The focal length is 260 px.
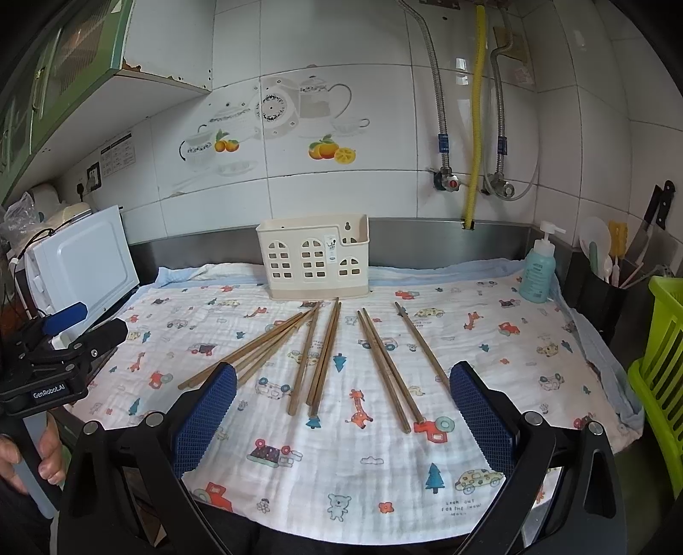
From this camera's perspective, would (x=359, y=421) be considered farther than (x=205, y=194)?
No

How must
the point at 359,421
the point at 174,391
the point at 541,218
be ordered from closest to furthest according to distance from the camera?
the point at 359,421 < the point at 174,391 < the point at 541,218

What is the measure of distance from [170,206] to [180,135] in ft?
0.635

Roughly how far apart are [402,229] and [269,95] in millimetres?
423

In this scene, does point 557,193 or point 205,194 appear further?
point 205,194

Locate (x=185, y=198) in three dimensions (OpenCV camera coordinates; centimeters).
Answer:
(-39.7, -23.6, 55.8)

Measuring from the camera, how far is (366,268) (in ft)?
1.534

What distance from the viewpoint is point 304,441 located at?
0.238 m

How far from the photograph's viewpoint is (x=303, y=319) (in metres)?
0.423

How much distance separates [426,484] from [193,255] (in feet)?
2.247

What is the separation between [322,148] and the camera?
0.500 meters

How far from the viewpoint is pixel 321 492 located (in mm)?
185

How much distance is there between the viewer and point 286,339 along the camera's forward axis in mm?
385

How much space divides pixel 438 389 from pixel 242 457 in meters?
0.233

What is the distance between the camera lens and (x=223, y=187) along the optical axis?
1.794 ft

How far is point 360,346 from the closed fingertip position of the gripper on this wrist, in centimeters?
24.3

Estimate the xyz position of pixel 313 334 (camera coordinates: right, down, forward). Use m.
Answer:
(-0.041, 0.067, 0.396)

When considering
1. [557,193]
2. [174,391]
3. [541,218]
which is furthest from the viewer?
[541,218]

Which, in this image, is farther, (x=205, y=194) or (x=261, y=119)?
(x=205, y=194)

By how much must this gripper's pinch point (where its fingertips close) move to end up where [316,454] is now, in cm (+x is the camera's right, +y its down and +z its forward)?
(-2.5, 12.6, 9.3)

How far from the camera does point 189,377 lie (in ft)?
1.037

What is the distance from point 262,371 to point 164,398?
5.93 inches

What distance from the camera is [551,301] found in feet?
1.355

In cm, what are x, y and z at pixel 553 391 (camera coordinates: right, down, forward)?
(27.6, 13.2, 24.0)

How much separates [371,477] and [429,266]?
1.585 ft

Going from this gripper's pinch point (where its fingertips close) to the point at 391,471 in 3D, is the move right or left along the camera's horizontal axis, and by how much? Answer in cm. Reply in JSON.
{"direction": "right", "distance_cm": 4.6}

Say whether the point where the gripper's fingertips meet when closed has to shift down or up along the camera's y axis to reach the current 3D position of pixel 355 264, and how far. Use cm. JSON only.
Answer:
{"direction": "up", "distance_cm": 8.1}
